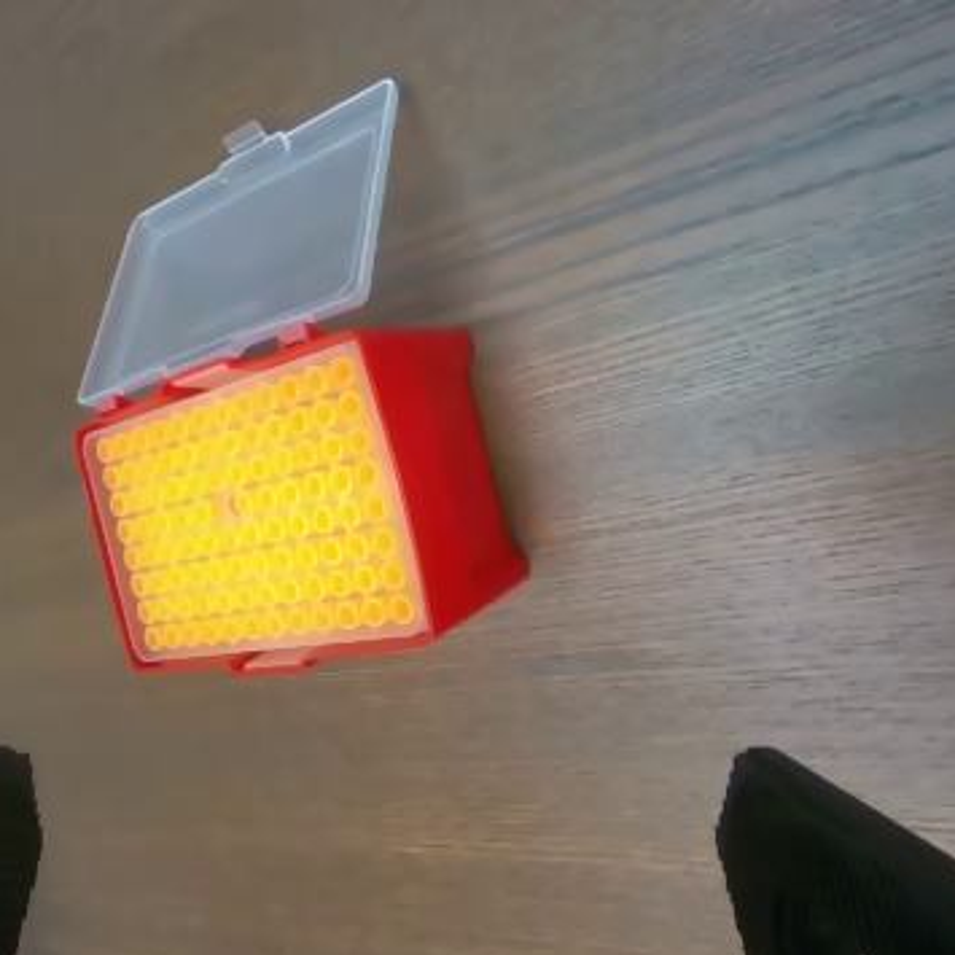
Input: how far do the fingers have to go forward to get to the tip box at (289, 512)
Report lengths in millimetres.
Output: Around 143 millimetres.
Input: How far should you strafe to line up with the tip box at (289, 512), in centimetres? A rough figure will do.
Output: Left 3 centimetres.
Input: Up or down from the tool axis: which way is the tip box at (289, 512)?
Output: Down.
